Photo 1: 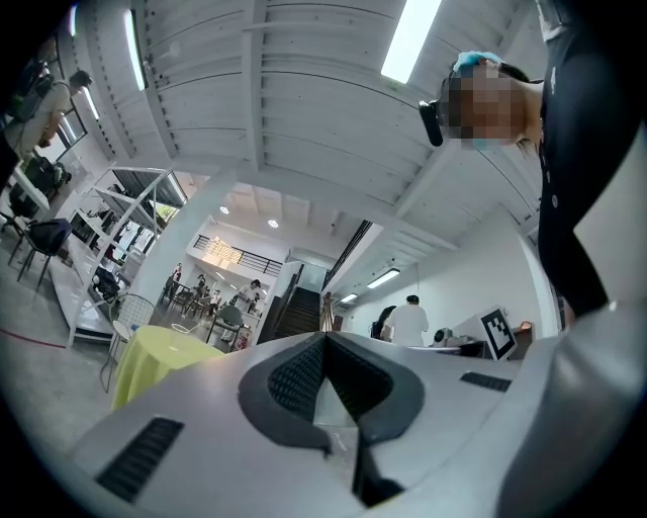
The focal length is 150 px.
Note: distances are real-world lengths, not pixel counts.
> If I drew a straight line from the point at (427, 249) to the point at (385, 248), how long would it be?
0.80 m
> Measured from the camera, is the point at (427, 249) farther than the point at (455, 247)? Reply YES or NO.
YES
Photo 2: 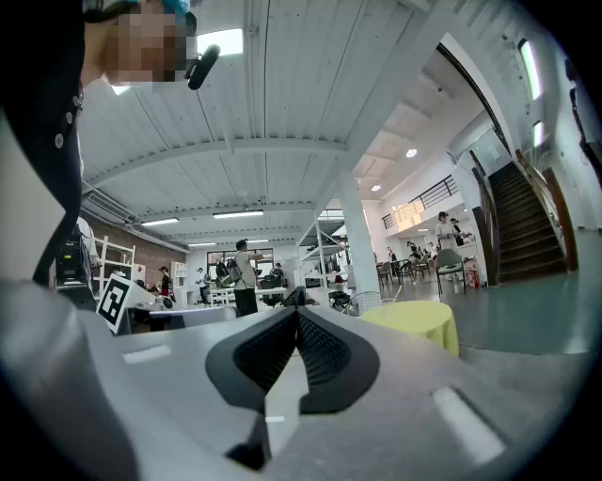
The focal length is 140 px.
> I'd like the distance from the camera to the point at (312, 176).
2.69 m
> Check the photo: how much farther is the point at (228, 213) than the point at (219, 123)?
1.65 m
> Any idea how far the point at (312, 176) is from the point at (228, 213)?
2.03 m
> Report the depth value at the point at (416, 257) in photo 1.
2.85 m
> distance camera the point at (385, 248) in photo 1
2.84 m
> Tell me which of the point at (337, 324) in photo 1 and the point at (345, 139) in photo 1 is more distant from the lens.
the point at (337, 324) in photo 1
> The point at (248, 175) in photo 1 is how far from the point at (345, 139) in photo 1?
1.38 m
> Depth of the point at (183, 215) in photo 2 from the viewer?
3.18 m
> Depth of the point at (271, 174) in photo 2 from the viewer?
2.50 m
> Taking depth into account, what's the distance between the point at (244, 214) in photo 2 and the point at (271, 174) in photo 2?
1.15 m
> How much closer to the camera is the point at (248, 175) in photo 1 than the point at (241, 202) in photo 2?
1.44 m
